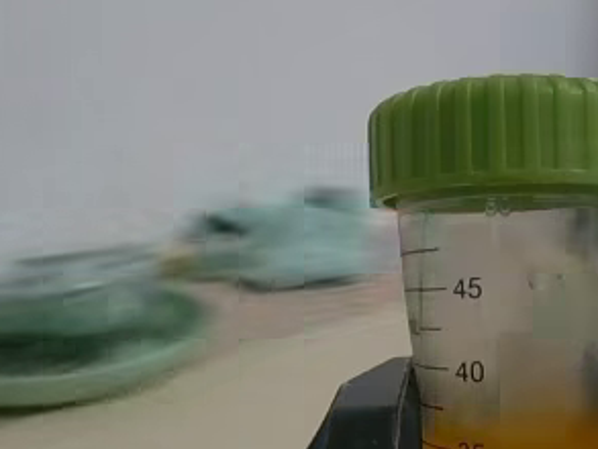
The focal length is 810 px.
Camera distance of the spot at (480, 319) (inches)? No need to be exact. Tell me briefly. From where the picture was taken, the spot at (480, 319) is about 3 in away.
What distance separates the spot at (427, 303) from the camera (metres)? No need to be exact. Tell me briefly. The camera sees the spot at (427, 303) at a depth of 0.09 m.
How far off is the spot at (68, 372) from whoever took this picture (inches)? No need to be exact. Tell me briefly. Along the camera's viewing axis, the spot at (68, 372) is 19 in out.
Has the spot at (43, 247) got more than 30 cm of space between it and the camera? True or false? True
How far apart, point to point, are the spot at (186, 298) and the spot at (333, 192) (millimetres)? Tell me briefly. The spot at (186, 298) and the spot at (333, 192) sit about 297 mm from each other.
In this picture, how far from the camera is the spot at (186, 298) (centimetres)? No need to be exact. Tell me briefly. The spot at (186, 298) appears at a camera distance of 56 cm.
